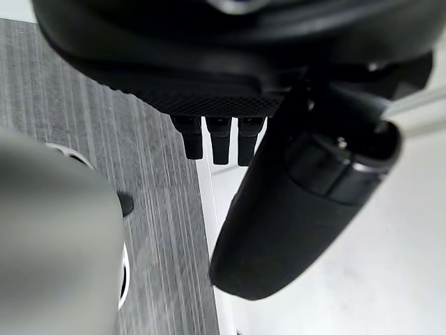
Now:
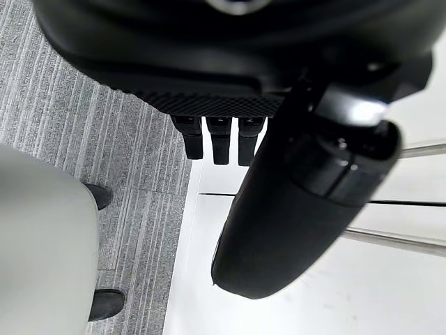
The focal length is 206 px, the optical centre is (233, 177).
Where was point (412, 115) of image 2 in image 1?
hidden
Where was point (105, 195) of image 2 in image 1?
[128, 199]
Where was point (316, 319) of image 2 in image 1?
[356, 226]
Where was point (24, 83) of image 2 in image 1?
[16, 118]
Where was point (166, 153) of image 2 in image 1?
[168, 147]
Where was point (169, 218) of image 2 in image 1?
[190, 206]
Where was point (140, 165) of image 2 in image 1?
[149, 165]
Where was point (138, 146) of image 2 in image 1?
[141, 148]
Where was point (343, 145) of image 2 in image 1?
on the gripper
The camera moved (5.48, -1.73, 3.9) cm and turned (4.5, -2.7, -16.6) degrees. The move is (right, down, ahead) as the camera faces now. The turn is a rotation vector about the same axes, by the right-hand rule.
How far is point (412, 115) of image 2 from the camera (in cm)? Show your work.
In image 1: hidden, so can't triangulate
Depth ≈ 15.9 cm
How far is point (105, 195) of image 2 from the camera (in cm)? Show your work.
In image 1: (128, 199)
Lens distortion: small
With the camera's turn undone = (128, 199) rotated by (-4.5, 2.7, 16.6) degrees = (135, 185)
Parallax in x = 135 − 105 = 30 px
Pixels from centre = 135 − 233 = -98 px
Depth = (focal length × move right − pixels from centre × move ahead) ÷ parallax = (206 × 5.48 − (-98) × 3.9) ÷ 30 = (1128.88 − (-382.2)) ÷ 30 = 1511.08 ÷ 30 = 50.4 cm
